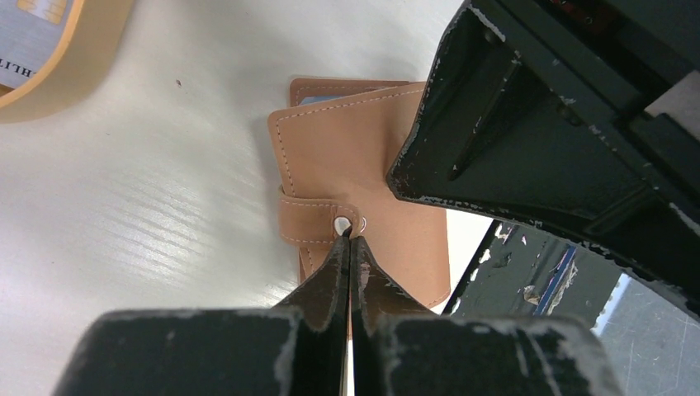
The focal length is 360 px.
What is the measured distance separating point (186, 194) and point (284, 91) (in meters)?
0.06

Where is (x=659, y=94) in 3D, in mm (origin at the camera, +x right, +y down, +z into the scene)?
(53, -18, 62)

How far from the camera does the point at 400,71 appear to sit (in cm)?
17.2

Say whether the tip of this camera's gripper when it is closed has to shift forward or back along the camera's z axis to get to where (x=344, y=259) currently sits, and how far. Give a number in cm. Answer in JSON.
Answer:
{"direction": "back", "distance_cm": 3.6}

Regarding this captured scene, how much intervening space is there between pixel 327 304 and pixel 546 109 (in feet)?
0.23

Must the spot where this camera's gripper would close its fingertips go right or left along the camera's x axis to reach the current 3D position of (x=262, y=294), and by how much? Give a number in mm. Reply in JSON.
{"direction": "left", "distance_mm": 42}

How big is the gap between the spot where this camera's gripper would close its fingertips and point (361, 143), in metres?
0.04

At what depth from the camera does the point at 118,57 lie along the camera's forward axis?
0.437 feet

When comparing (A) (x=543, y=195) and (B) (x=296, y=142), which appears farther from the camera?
(B) (x=296, y=142)

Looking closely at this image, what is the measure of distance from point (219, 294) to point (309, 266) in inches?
1.70

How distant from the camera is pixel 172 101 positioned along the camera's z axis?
142 mm

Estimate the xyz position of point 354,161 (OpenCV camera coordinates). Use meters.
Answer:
(0.000, -0.016, 0.151)

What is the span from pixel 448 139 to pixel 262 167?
3.24 inches

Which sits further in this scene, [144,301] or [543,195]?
[144,301]

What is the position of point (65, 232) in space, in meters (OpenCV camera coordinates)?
(-0.112, 0.013, 0.137)

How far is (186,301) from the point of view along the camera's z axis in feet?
0.51

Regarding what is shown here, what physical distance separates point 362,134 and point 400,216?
0.139ft

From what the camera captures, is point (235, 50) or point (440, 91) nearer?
point (440, 91)

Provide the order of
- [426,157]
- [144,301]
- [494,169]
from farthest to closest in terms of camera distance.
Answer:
[144,301] → [426,157] → [494,169]

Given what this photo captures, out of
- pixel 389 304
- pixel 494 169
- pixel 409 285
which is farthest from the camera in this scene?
pixel 409 285

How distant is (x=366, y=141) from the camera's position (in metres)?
0.15

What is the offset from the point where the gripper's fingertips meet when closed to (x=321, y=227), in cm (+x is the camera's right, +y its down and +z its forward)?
(-1.2, -0.7, 0.1)

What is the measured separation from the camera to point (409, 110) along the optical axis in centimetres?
15.3

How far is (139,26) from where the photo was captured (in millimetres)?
134

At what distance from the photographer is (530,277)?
22.3 centimetres

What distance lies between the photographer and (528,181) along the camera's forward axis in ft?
0.32

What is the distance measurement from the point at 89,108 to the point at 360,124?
0.10m
